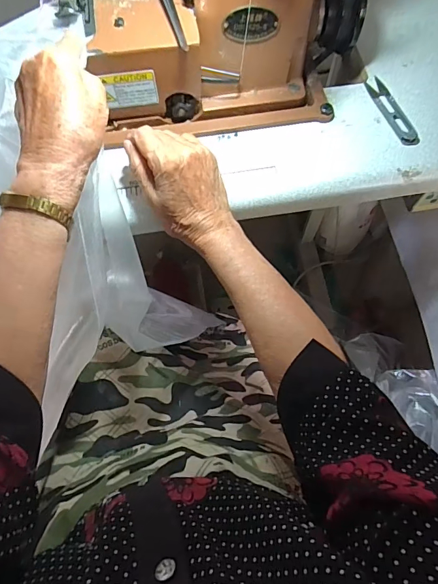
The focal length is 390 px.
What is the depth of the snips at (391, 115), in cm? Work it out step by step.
Edges: (367, 81), (411, 145)
Actual size ≈ 9.0 cm
Apparent size = sqrt((411 - 367)^2 + (145 - 81)^2) = 78 px
Distance from the camera = focal length * actual size / apparent size = 390 * 9.0 / 78 = 45.0 cm
